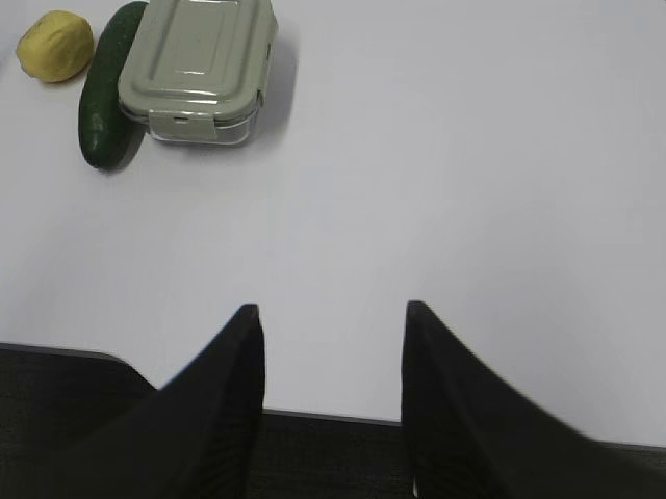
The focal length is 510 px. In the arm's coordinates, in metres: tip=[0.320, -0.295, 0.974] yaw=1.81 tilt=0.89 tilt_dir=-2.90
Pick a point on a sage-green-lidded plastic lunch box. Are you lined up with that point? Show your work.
Sage-green-lidded plastic lunch box: at (193, 82)
Going straight down, the gripper lands at: (325, 428)
Error right in the image ≈ -0.093 m
Error up in the image ≈ 0.228 m
Image right, in the arm's axes = (cos(yaw), sin(yaw)) = (cos(1.81), sin(1.81)) = (-0.237, 0.972)
Image up, in the arm's axes = (-sin(yaw), cos(yaw)) = (-0.972, -0.237)
Move = error right · image right + error up · image up = -0.093 · (-0.237, 0.972) + 0.228 · (-0.972, -0.237) = (-0.200, -0.144) m
New position = tip + move = (0.320, -0.295) + (-0.200, -0.144) = (0.120, -0.439) m
Distance to move = √((-0.200)² + (-0.144)²) = 0.246 m
Lined up (within 0.02 m)? 0.246 ≥ 0.02, so no
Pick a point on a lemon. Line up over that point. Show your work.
Lemon: at (56, 47)
Going straight down, the gripper lands at: (325, 428)
Error right in the image ≈ -0.216 m
Error up in the image ≈ 0.293 m
Image right, in the arm's axes = (cos(yaw), sin(yaw)) = (cos(1.81), sin(1.81)) = (-0.237, 0.972)
Image up, in the arm's axes = (-sin(yaw), cos(yaw)) = (-0.972, -0.237)
Move = error right · image right + error up · image up = -0.216 · (-0.237, 0.972) + 0.293 · (-0.972, -0.237) = (-0.234, -0.279) m
New position = tip + move = (0.320, -0.295) + (-0.234, -0.279) = (0.086, -0.574) m
Distance to move = √((-0.234)² + (-0.279)²) = 0.364 m
Already lined up (within 0.02 m)? 0.364 ≥ 0.02, so no
